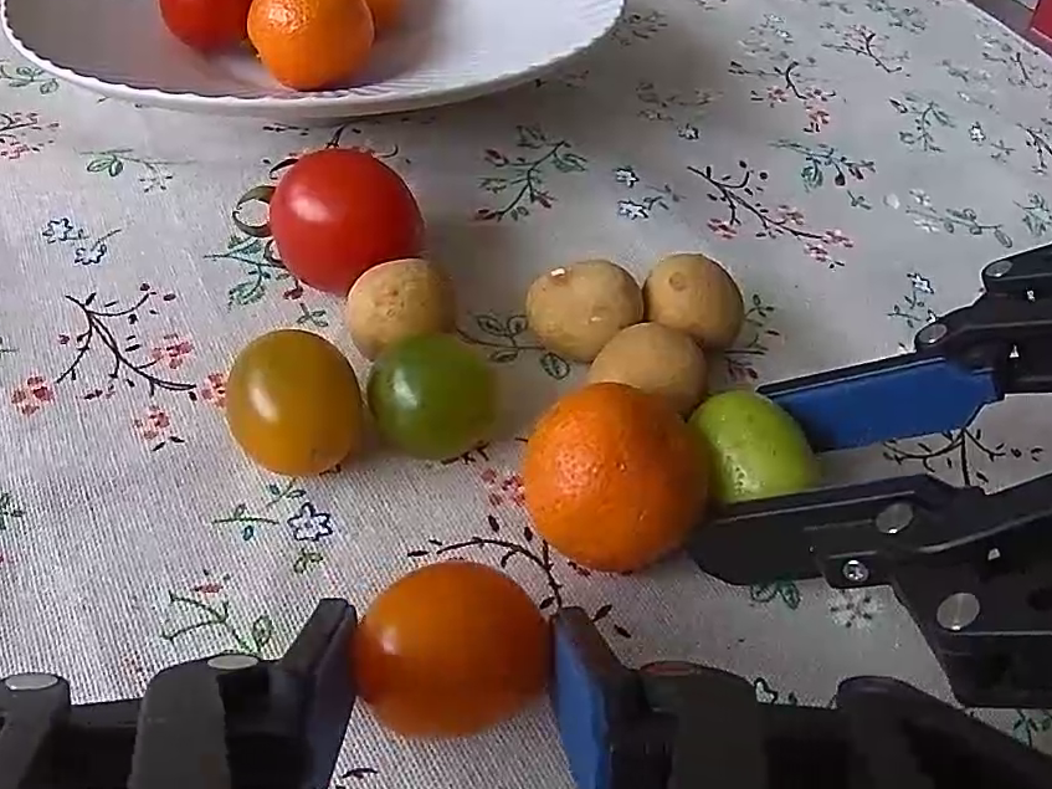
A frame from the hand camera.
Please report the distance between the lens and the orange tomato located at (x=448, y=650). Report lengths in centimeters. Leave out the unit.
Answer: 13.5
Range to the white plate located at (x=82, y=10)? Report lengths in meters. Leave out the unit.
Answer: 0.271
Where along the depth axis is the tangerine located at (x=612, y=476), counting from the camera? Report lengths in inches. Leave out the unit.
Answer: 6.4
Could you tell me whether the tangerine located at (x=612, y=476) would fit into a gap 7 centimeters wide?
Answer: Yes.
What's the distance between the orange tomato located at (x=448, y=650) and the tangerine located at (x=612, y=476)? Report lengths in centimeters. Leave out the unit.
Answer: 4.7
